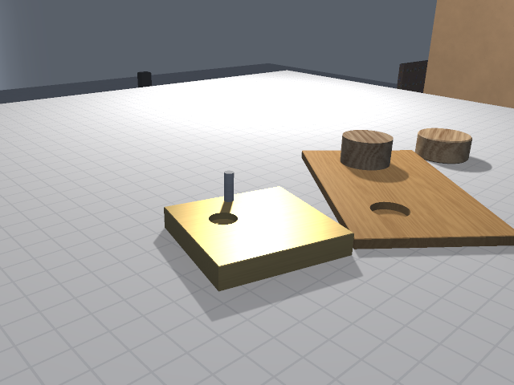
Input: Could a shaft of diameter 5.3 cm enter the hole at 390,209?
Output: No
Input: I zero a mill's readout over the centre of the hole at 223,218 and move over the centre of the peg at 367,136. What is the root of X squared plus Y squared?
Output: 21.4 cm
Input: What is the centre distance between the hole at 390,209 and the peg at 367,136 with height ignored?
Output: 12.2 cm
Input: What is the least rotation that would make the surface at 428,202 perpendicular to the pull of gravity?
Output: 0°
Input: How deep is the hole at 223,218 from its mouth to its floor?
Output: 0.5 cm
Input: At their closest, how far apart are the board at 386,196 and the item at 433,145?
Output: 0.7 cm
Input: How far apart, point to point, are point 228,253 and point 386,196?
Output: 18.1 cm
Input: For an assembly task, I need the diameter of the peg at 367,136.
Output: 5.1 cm
